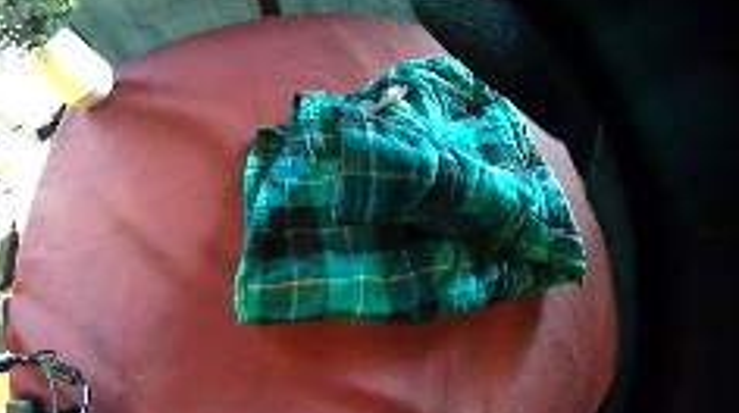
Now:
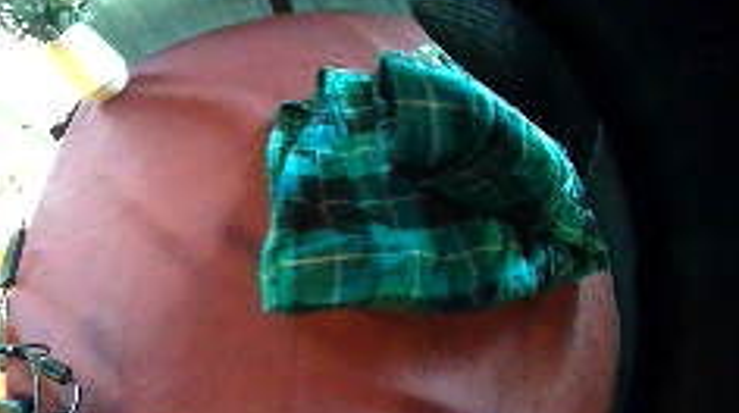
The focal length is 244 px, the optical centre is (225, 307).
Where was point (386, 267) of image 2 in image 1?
[335, 290]
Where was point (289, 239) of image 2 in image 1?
[256, 268]
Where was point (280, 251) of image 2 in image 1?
[248, 278]
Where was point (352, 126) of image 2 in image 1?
[320, 154]
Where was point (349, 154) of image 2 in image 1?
[315, 182]
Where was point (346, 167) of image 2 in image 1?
[311, 196]
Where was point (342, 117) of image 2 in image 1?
[313, 144]
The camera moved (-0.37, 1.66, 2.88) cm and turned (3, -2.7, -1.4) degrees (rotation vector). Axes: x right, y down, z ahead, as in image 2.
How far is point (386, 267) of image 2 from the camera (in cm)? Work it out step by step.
Same point in image 1: (335, 290)
Lens distortion: too large to triangulate
Depth by eye: about 10.6 cm
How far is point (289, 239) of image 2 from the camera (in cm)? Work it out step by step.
Same point in image 1: (256, 268)
Lens distortion: small
With the camera's turn undone = (256, 268) rotated by (-3, 2.7, 1.4) degrees = (268, 282)
Shift in y = 282 - 239 = 43 px
Pixels from centre = 282 - 307 = -25 px
Depth = (focal length * move down - pixels from centre * move ahead) / shift = (244 * 1.66 - (-25) * 2.88) / 43 = (405.04 - (-72)) / 43 = 477.04 / 43 = 11.1 cm
